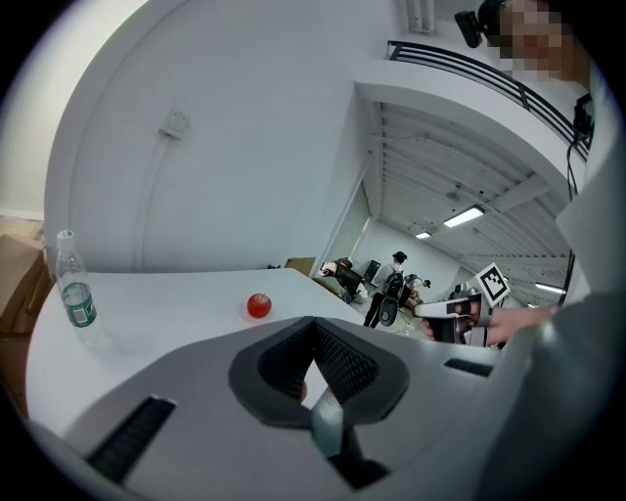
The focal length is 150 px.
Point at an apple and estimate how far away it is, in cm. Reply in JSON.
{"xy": [259, 304], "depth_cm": 42.9}
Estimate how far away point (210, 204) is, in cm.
52.2
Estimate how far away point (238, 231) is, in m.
0.71
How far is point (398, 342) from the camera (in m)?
0.06
